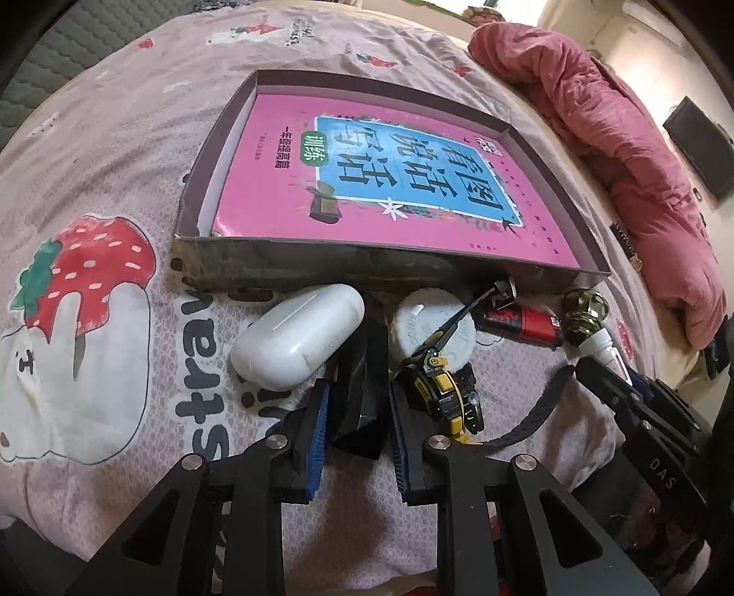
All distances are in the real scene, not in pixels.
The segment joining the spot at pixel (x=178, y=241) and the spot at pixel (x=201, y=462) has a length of 82 mm.
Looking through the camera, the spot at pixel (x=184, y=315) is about 112 mm away.
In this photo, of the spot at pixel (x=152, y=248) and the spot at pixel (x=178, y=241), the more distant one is the spot at pixel (x=152, y=248).
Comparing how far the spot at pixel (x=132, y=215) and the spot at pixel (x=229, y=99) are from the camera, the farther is the spot at pixel (x=229, y=99).
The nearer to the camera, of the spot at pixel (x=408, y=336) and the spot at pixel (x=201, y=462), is the spot at pixel (x=201, y=462).
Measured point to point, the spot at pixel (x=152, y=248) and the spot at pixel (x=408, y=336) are 144 mm apart.
